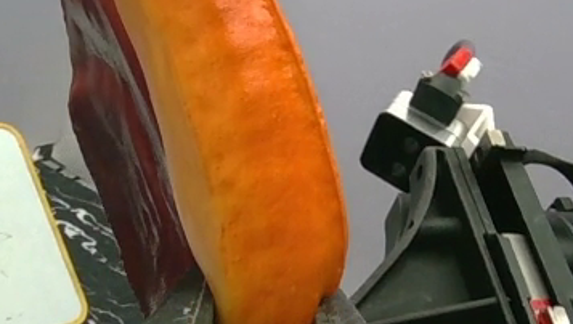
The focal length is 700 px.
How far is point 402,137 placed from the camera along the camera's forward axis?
33.6 centimetres

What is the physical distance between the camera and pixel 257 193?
11.4 cm

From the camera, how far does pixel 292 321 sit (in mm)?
115

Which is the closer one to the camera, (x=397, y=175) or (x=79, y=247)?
(x=397, y=175)

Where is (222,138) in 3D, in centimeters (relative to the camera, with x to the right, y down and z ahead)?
(-1.0, -0.4, 11.4)

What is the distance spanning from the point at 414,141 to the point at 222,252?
231 mm

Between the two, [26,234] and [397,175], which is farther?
[26,234]

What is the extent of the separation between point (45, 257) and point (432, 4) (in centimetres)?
46.5

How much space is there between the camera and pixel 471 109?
1.086 feet

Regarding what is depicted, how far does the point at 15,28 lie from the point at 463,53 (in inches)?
25.10

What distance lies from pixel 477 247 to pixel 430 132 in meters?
0.085

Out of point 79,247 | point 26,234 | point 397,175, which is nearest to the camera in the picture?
point 397,175

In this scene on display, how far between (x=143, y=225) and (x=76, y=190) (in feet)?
2.561

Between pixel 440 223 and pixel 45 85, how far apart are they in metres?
0.760

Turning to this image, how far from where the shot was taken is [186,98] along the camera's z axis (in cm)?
11.4

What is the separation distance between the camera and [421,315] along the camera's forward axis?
0.243 m

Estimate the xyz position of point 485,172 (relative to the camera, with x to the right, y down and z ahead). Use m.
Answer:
(0.080, 0.005, 0.283)

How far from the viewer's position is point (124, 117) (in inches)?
5.74

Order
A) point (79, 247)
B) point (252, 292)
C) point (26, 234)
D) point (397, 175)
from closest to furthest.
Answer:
point (252, 292), point (397, 175), point (26, 234), point (79, 247)

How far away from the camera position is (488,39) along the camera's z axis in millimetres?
724

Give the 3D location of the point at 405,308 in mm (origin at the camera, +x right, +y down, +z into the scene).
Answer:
(43, 54, 250)

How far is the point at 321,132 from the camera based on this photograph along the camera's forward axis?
11.9cm
